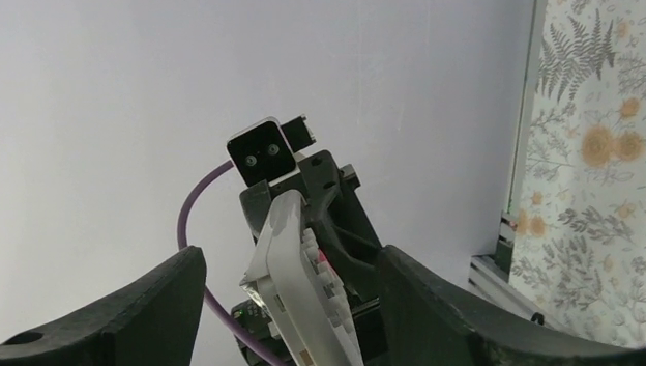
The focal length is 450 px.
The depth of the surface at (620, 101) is 48.5 centimetres.
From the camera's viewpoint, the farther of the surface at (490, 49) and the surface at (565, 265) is the surface at (490, 49).
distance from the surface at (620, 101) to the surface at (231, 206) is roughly 50.5 centimetres
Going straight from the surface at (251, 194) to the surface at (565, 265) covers 45.3 centimetres.
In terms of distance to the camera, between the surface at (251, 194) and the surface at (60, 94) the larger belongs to the surface at (60, 94).
